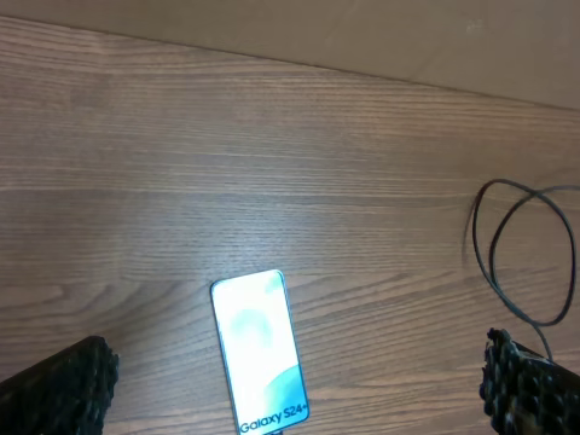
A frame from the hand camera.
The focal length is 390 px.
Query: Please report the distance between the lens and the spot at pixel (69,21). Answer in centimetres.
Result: Approximately 39.1 cm.
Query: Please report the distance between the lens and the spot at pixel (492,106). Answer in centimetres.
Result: Approximately 57.6 cm.
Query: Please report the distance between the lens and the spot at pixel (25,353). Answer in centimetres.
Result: Approximately 34.4 cm.
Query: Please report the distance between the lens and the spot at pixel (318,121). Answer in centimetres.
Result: Approximately 47.5 cm.
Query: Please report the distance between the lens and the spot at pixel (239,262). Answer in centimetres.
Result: Approximately 41.5 cm.
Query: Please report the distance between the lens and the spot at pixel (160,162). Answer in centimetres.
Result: Approximately 40.6 cm.
